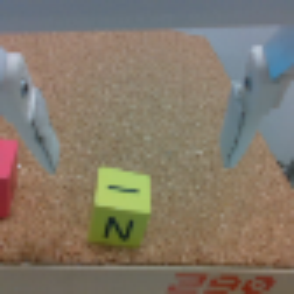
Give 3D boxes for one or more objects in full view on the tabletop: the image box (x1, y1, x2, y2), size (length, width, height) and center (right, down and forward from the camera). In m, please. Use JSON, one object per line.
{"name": "yellow-green cube", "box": [88, 168, 150, 248], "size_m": [0.073, 0.036, 0.035], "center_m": [-0.018, 0.028, 0.255]}

